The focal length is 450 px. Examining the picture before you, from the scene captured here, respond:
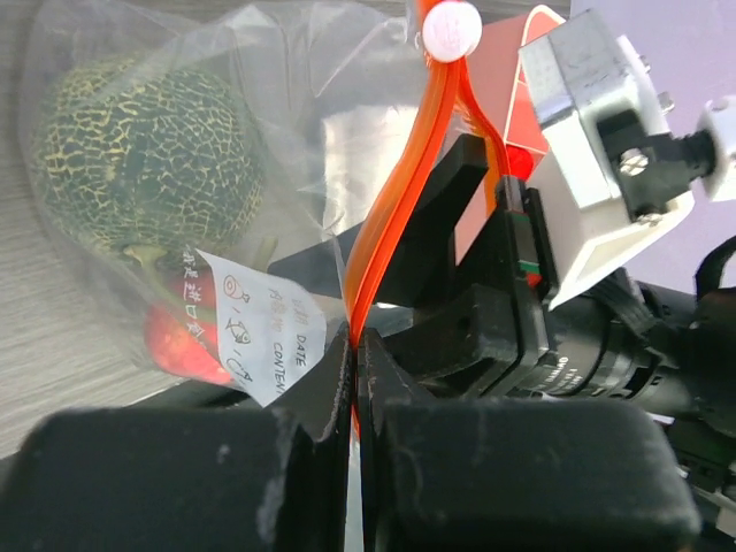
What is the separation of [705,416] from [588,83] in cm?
13.4

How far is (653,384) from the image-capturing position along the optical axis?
170 mm

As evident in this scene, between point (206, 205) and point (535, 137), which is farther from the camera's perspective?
point (535, 137)

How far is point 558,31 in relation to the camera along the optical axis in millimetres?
124

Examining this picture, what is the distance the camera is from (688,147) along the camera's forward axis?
11.2 centimetres

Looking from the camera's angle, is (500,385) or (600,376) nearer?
(500,385)

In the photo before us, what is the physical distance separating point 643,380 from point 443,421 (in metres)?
0.172

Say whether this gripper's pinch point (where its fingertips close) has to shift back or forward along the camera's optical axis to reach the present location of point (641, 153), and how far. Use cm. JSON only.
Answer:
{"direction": "back", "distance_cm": 4.0}

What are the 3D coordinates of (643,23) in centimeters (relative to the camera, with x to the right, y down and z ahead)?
(34.9, -32.4, 56.8)

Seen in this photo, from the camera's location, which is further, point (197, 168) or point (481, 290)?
point (197, 168)

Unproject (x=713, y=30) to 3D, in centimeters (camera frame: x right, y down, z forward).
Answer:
(40.1, -28.9, 52.2)

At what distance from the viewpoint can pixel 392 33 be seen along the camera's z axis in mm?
407

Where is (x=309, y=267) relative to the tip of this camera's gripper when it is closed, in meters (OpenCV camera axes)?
(-0.025, -0.024, 0.065)

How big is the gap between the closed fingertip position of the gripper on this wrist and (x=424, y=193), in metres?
0.072

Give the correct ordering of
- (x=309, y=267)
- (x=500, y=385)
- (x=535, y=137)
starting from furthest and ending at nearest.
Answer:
(x=535, y=137) → (x=309, y=267) → (x=500, y=385)

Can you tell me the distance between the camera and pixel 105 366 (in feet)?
1.065

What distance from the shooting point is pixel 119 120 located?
0.844 ft

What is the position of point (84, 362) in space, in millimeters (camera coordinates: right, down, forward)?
(-200, 59, 315)

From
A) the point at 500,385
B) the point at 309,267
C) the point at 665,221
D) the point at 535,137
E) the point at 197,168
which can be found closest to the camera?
the point at 665,221

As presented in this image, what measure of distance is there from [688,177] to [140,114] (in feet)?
0.884

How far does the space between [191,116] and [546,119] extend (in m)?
0.230

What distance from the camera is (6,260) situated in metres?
0.271

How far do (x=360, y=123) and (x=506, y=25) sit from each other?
184 mm

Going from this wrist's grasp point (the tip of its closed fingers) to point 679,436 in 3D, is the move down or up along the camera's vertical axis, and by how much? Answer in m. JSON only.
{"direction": "down", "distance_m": 0.053}

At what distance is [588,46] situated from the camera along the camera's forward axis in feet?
0.376

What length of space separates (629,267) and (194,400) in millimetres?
627

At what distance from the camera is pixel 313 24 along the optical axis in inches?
14.13
